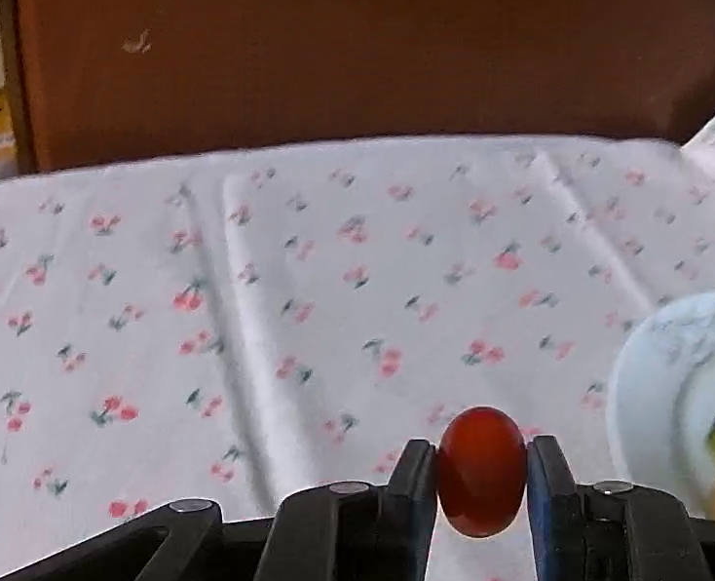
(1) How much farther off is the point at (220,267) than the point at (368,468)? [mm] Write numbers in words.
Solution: seventy-one millimetres
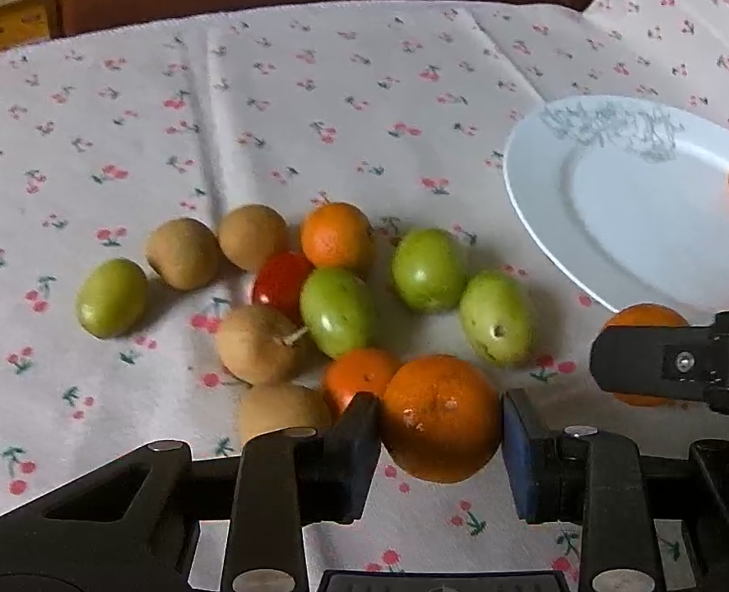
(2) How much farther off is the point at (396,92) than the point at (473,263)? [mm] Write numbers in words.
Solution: eighty-five millimetres
